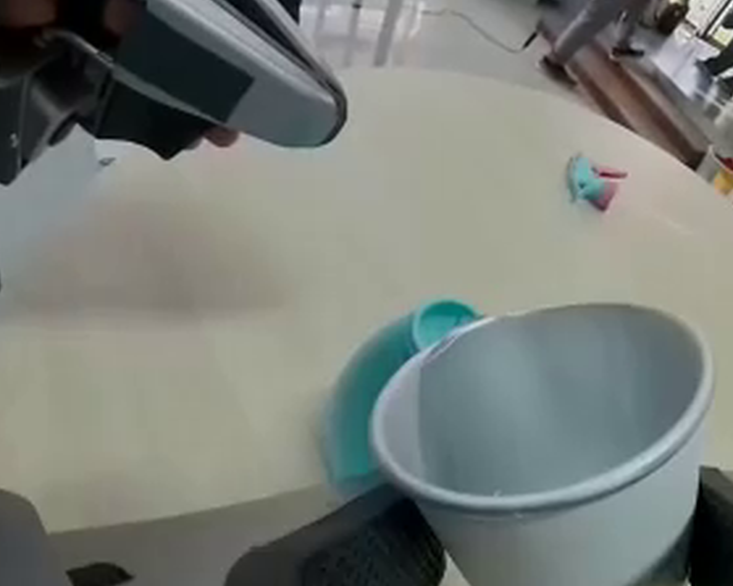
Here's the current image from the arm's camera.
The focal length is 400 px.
Query: What's the camera depth reading for the cup near (x=555, y=455)? A rough figure will do. Say it as you would aloud.
Result: Nine centimetres.
Query: what depth is the spot at pixel (x=505, y=72) at
A rough figure will do. Say it as you would aloud.
Result: Two hundred twenty-four centimetres.
Query: Give the depth of the spot at pixel (x=524, y=576) relative to the camera. A rough figure will do. Say it as you would aloud.
Result: Six centimetres.
Query: In terms of depth, which comes first from the camera: the spot at pixel (x=692, y=269) or the spot at pixel (x=660, y=32)?
Result: The spot at pixel (x=692, y=269).
Query: Taking depth into account, what's the distance between the spot at pixel (x=595, y=319) and the cup near (x=555, y=455)? A rough figure will do. Say it as you would aloud.
Result: Four centimetres.
Query: Out of the spot at pixel (x=495, y=14) and the spot at pixel (x=505, y=211), which is closer in?
Result: The spot at pixel (x=505, y=211).
